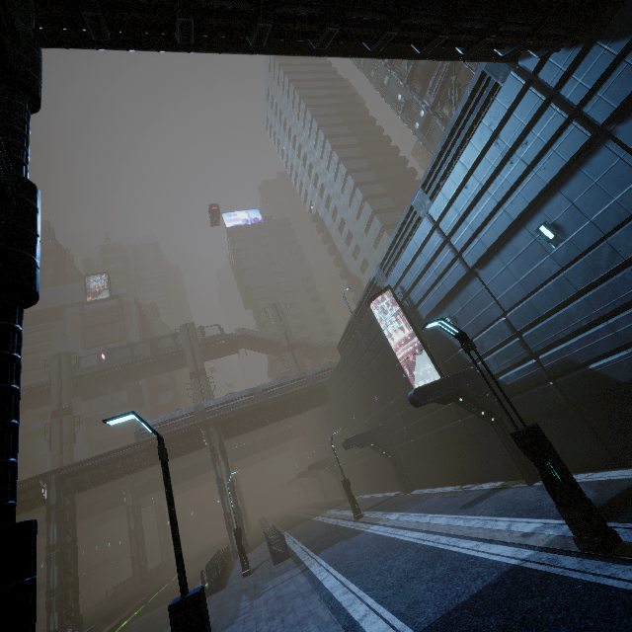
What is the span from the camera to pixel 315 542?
19.6 m

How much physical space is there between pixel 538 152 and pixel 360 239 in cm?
3968

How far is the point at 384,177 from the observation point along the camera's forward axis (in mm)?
48969

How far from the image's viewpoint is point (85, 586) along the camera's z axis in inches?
2021

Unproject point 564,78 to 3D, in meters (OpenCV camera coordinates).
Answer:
(7.06, -6.75, 8.98)

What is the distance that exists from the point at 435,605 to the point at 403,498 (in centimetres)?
1625

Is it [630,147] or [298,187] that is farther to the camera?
[298,187]

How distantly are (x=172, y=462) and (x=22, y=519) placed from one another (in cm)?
1751

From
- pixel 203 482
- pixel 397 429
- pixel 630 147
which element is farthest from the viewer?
pixel 203 482

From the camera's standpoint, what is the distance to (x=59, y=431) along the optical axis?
3838 cm

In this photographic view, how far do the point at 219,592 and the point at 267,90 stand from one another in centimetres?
8599

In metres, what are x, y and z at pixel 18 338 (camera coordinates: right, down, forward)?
(-2.24, 0.17, 2.38)

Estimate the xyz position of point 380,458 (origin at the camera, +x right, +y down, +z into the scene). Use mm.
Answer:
(5504, 12143, 26891)

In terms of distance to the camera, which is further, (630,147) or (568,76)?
(568,76)

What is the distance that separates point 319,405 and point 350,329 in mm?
13156

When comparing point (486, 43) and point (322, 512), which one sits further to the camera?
point (322, 512)

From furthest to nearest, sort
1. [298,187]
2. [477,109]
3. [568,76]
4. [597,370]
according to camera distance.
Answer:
1. [298,187]
2. [477,109]
3. [597,370]
4. [568,76]

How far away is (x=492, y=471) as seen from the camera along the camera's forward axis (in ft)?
50.7

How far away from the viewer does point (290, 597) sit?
1158 centimetres

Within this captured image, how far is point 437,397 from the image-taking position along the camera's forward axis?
13.4 metres

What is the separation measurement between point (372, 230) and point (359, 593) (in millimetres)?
42116

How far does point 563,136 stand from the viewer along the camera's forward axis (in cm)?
928

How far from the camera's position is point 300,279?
75.0 m
